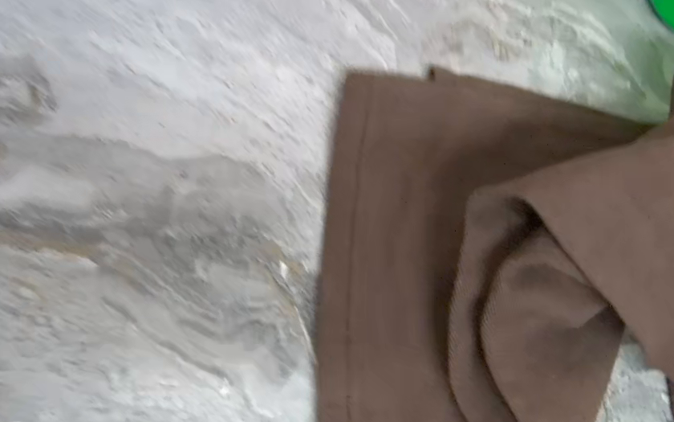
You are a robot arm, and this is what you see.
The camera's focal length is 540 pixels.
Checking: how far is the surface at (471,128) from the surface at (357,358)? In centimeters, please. My estimate is 13.1 centimeters.
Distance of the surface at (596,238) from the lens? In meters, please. I'd say 0.220 meters.
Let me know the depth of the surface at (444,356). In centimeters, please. About 24.8 centimeters from the camera.
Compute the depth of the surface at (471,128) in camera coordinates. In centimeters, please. 29.0 centimeters.
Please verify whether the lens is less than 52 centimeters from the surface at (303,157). Yes
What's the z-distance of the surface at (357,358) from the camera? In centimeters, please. 23.9 centimeters, roughly.
